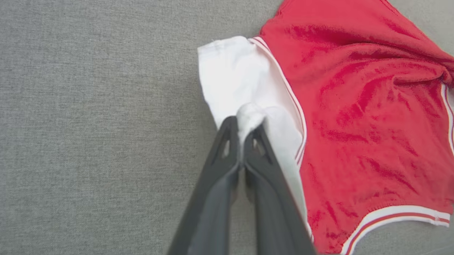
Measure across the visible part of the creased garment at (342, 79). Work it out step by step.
Physical span ~ 30.2 cm
Opposite edges: (281, 5), (452, 213)
Apparent span = sqrt((452 - 281)**2 + (213 - 5)**2) = 269 px
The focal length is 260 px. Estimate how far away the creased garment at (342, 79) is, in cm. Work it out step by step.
Distance = focal length * physical span / apparent span = 260 * 30.2 / 269 = 29.2 cm
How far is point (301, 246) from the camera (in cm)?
5.8
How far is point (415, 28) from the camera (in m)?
0.371
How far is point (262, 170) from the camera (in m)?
0.077
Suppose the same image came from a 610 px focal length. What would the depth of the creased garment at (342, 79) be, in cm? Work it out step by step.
Distance = focal length * physical span / apparent span = 610 * 30.2 / 269 = 68.5 cm
